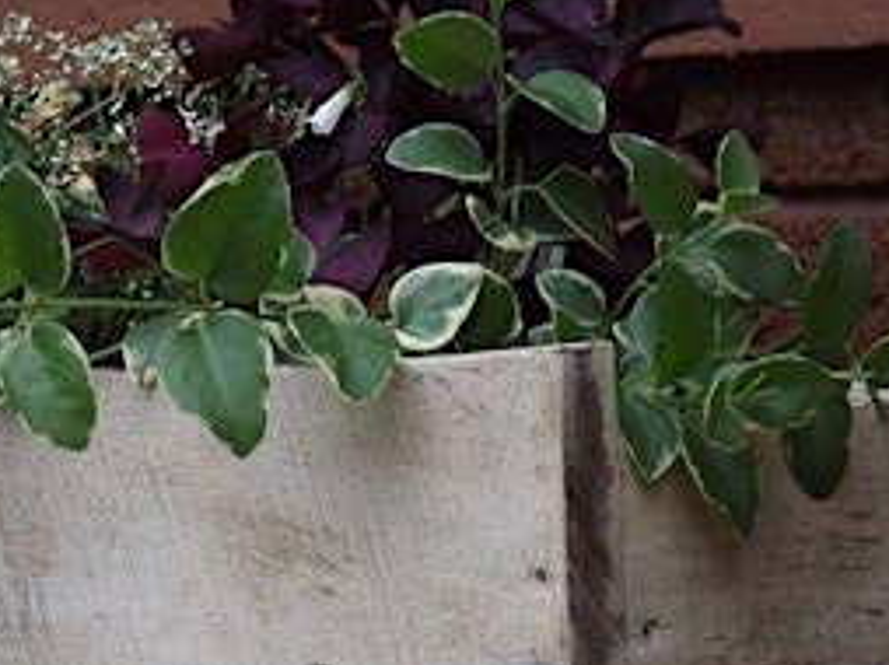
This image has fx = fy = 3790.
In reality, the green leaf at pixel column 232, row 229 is 4 cm wide.
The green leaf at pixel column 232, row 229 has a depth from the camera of 124 cm.
